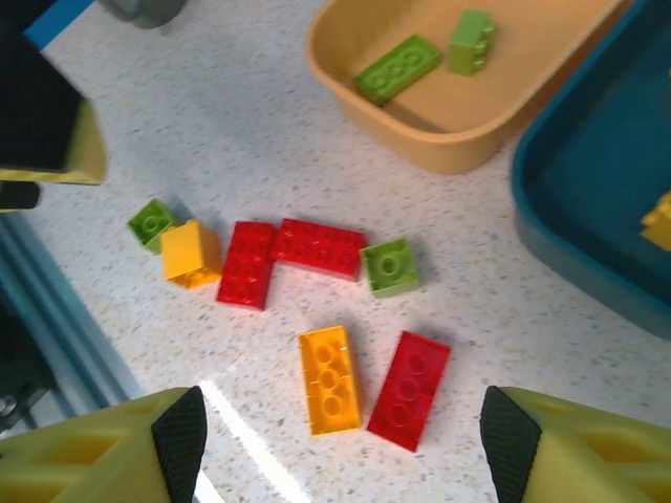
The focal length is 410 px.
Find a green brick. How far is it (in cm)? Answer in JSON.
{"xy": [411, 60], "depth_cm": 32.9}
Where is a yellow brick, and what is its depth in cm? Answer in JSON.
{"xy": [192, 254], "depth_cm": 29.7}
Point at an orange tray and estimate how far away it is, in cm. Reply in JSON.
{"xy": [448, 123], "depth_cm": 31.2}
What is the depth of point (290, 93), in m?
0.362
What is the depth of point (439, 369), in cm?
24.2
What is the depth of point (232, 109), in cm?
37.3
